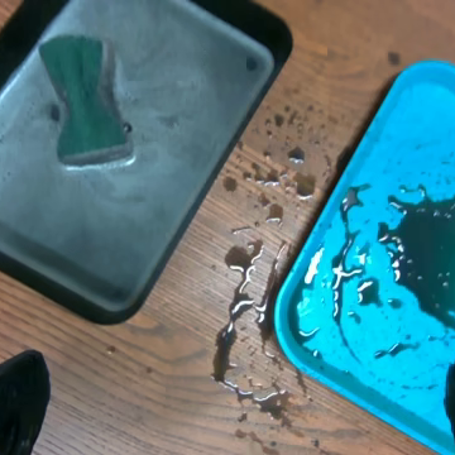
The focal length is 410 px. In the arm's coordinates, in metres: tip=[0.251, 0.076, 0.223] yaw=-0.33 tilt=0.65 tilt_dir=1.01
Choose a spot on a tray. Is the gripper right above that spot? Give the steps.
Tray: pixel (73, 220)
Where the gripper would land: (195, 321)
Error right in the picture: about -0.093 m
Error up in the picture: about 0.075 m
Picture right, in the arm's axes = (cos(yaw), sin(yaw)) = (cos(-0.33), sin(-0.33)) = (0.946, -0.324)
Picture up, in the arm's axes = (-sin(yaw), cos(yaw)) = (0.324, 0.946)
Move = error right * picture right + error up * picture up = -0.093 * (0.946, -0.324) + 0.075 * (0.324, 0.946) = (-0.064, 0.101) m
New position = tip + move = (0.251, 0.076) + (-0.064, 0.101) = (0.187, 0.177) m
Distance to move = sqrt((-0.064)^2 + 0.101^2) = 0.120 m
Lined up (within 0.02 m)? 0.120 >= 0.02, so no
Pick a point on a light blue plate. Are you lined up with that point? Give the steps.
Light blue plate: pixel (453, 140)
Where the gripper would land: (195, 321)
Error right in the picture: about 0.227 m
Error up in the picture: about 0.160 m
Picture right, in the arm's axes = (cos(yaw), sin(yaw)) = (cos(-0.33), sin(-0.33)) = (0.946, -0.324)
Picture up, in the arm's axes = (-sin(yaw), cos(yaw)) = (0.324, 0.946)
Move = error right * picture right + error up * picture up = 0.227 * (0.946, -0.324) + 0.160 * (0.324, 0.946) = (0.267, 0.078) m
New position = tip + move = (0.251, 0.076) + (0.267, 0.078) = (0.518, 0.154) m
Distance to move = sqrt(0.267^2 + 0.078^2) = 0.278 m
Lined up (within 0.02 m)? 0.278 >= 0.02, so no
